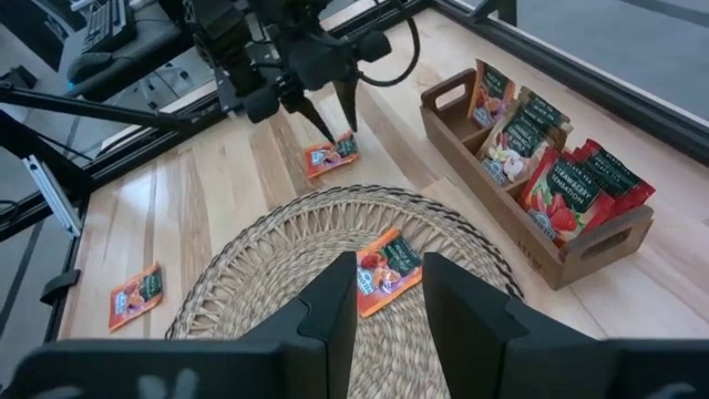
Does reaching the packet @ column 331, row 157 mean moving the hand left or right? left
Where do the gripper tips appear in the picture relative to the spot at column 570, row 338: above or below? above
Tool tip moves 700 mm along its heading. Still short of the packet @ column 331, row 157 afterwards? no
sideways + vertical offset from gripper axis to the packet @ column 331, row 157 45 mm to the left; 62 mm down
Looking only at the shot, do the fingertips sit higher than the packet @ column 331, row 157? no
